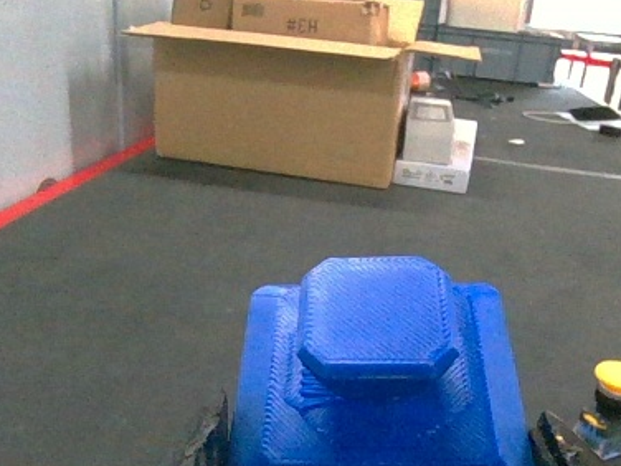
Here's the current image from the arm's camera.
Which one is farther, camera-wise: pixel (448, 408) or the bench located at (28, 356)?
bench located at (28, 356)
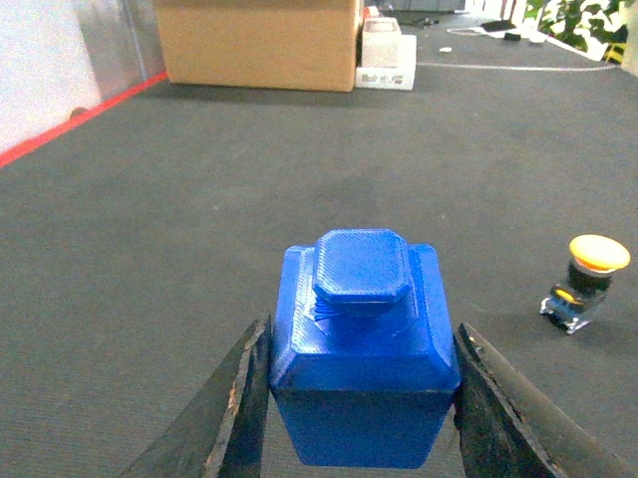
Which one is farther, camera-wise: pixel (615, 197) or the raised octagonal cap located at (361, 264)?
pixel (615, 197)
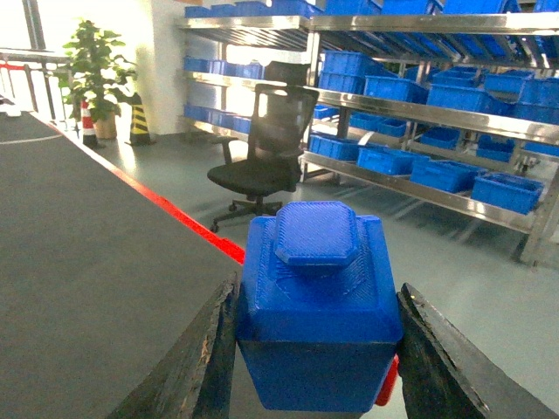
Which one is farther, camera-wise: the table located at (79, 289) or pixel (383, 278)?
table located at (79, 289)
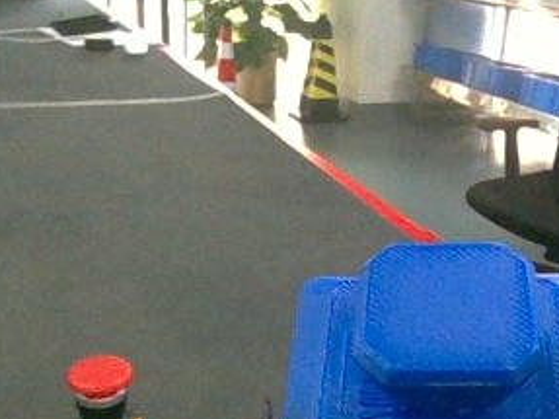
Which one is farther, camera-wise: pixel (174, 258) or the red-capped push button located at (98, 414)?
pixel (174, 258)
